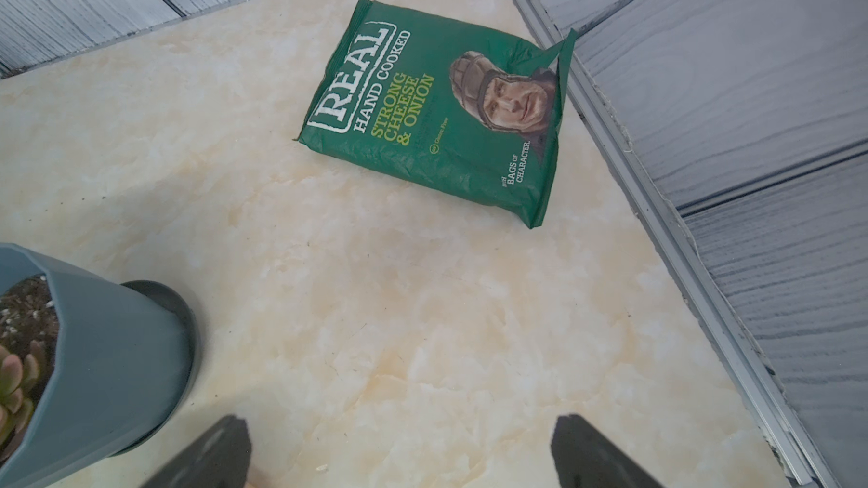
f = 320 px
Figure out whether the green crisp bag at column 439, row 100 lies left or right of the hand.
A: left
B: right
B
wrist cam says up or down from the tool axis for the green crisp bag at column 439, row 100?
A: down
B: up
B
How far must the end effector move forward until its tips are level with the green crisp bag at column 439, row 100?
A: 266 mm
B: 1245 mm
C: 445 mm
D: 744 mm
A
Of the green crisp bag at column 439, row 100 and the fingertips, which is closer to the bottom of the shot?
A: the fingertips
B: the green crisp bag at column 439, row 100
A
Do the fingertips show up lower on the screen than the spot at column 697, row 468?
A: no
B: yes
A
